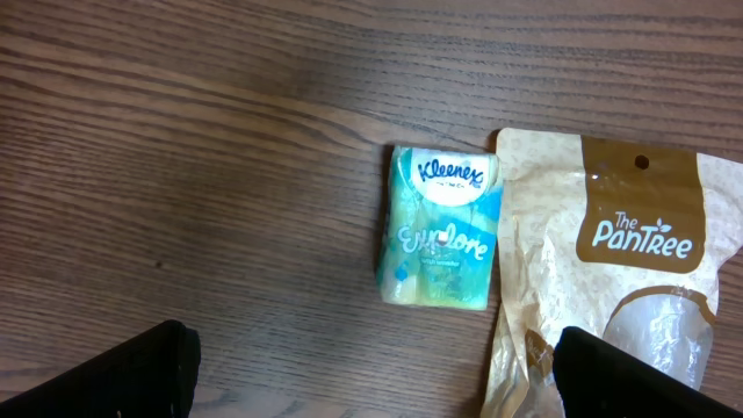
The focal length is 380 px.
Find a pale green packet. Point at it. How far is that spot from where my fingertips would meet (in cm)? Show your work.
Where the fingertips would meet: at (369, 343), depth ≈ 9.5 cm
Pale green packet: at (445, 184), depth ≈ 17.0 cm
Ahead = object depth - fingertip depth = 17.0 - 9.5 = 7.5 cm
Right of the fingertips ≈ 3.3 cm
Down from the fingertips ≈ -4.5 cm
Total distance = sqrt(ahead^2 + right^2 + down^2) = sqrt(7.5^2 + 3.3^2 + (-4.5)^2) = 9.3 cm
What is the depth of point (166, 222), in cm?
19.1
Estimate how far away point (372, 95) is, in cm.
18.9
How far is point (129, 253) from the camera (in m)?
0.192
